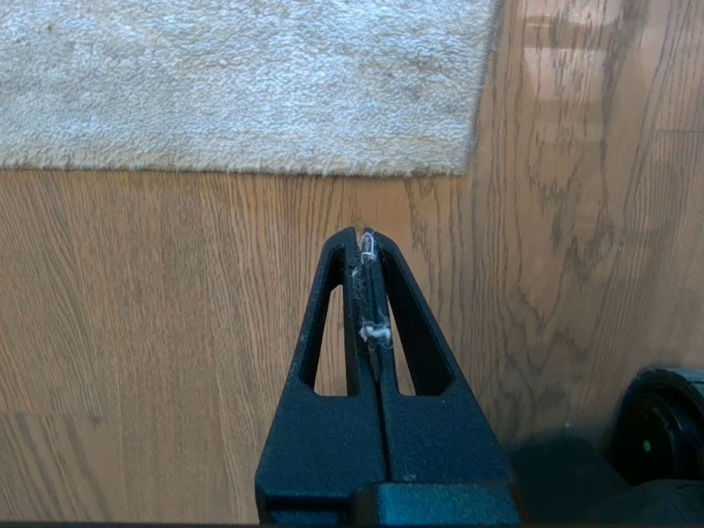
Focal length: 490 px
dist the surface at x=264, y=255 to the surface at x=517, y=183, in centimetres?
Somewhere around 23.8 cm.
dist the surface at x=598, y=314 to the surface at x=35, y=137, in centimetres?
Somewhere around 54.6 cm.
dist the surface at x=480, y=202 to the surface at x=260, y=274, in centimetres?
Somewhere around 21.4 cm.
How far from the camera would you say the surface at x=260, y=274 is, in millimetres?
About 467 mm.
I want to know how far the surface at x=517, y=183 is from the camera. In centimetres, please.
The depth is 44.0 cm.
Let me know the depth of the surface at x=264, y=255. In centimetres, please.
Maybe 45.9 cm.
